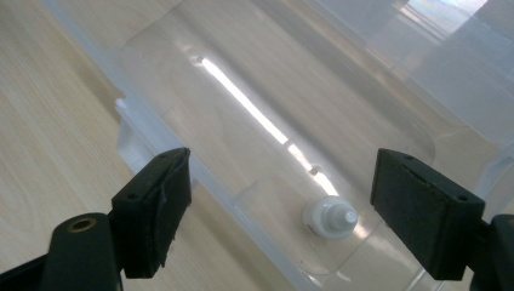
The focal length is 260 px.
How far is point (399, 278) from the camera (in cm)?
22.1
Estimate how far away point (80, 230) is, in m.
0.061
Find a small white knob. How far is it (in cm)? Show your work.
Position in the image: (331, 220)
Endpoints: (316, 203), (348, 234)
Size in pixels = √((348 − 316)² + (234 − 203)²) = 45 px
Actual size ≈ 2.8 cm
Distance from the camera = focal length × actual size ÷ size in pixels = 260 × 2.8 ÷ 45 = 16.2 cm
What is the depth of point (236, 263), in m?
0.225
